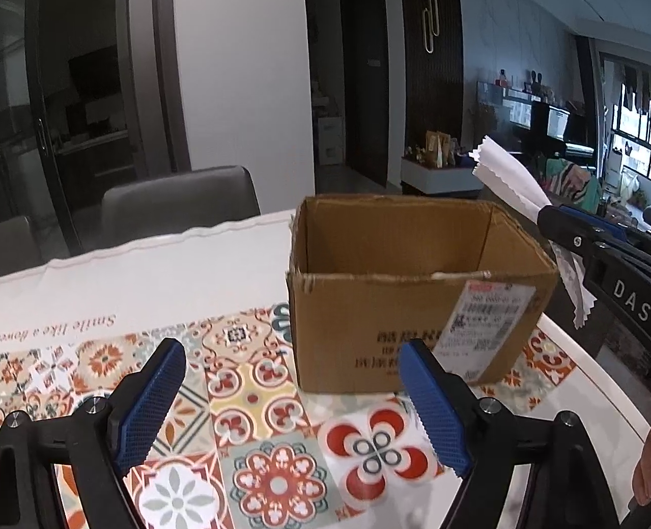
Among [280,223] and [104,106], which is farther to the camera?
[104,106]

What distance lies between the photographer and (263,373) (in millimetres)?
318

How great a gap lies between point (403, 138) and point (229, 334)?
2.516m

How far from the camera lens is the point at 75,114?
7.656 ft

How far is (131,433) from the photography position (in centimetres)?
6.2

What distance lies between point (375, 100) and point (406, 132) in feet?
2.048

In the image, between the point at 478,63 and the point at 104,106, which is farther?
the point at 104,106

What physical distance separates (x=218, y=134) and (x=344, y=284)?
1.278 meters

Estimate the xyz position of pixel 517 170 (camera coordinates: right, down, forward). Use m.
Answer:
(0.121, -0.057, 0.161)

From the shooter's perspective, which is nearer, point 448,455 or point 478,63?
point 448,455

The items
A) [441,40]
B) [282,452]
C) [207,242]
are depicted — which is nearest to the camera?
[282,452]

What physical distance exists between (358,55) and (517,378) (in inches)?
133.22

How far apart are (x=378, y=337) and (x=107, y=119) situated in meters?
3.712

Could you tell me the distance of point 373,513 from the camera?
0.191 metres

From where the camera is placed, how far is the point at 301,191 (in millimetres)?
1535

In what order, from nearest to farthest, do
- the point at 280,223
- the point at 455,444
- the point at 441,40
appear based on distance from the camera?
the point at 455,444
the point at 280,223
the point at 441,40

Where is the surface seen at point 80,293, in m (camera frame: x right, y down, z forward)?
(-0.424, 0.053, 0.422)

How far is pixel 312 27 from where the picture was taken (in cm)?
309.3

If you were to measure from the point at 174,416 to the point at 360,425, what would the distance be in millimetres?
183

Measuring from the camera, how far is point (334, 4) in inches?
104.99

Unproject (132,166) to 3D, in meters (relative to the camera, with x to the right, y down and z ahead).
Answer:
(-1.985, -1.022, 2.686)

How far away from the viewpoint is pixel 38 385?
252mm

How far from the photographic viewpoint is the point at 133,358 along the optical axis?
319mm
